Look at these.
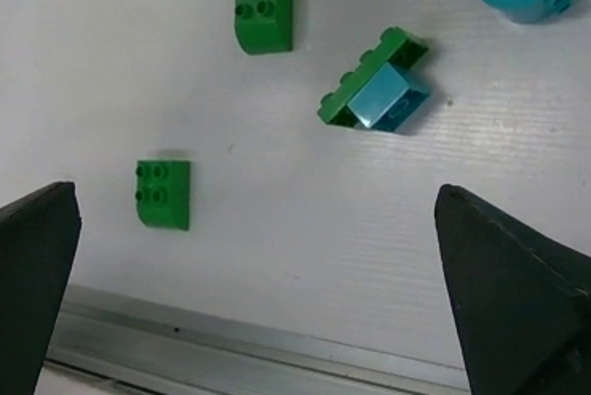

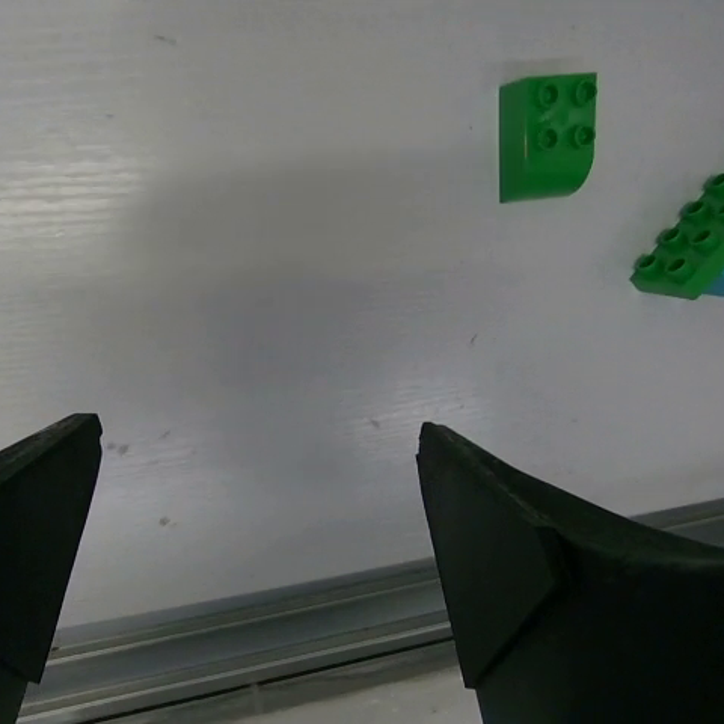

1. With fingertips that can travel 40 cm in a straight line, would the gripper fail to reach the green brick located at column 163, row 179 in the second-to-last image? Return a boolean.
false
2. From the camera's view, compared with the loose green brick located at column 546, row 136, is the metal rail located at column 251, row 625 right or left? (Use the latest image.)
left
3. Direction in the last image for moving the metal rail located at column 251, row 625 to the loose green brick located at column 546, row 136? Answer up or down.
up
